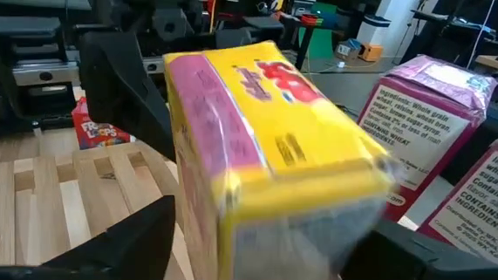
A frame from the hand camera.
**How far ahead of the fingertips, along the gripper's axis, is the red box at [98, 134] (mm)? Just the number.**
287

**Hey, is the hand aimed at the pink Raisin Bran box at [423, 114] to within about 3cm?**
No

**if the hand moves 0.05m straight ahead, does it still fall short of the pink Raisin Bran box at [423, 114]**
No

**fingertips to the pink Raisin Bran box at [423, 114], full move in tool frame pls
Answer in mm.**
right by 73; up by 31; forward by 22

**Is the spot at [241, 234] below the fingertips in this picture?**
Yes

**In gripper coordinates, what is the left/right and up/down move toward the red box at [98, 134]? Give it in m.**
left by 0.190; down by 0.054

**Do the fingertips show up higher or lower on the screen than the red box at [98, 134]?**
Lower

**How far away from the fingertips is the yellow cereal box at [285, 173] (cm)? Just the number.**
5.3

